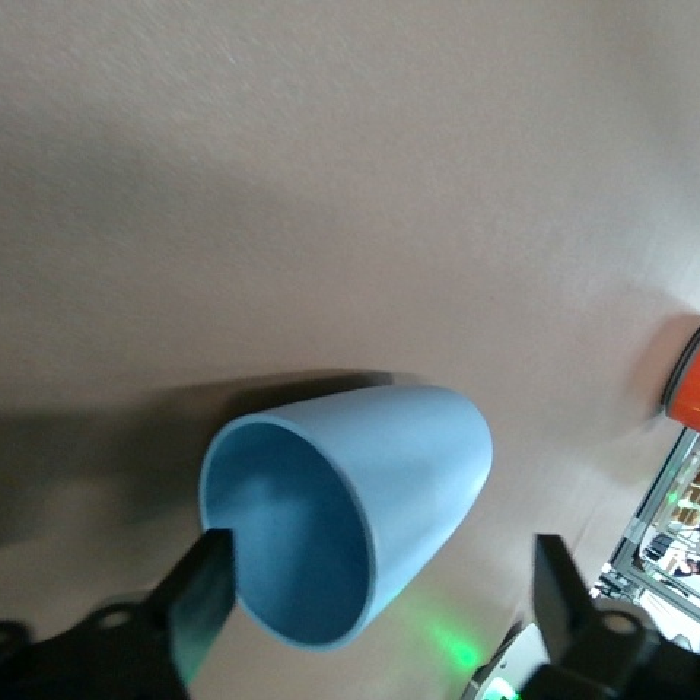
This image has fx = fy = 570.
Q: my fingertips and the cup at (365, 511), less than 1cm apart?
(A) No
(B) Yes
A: A
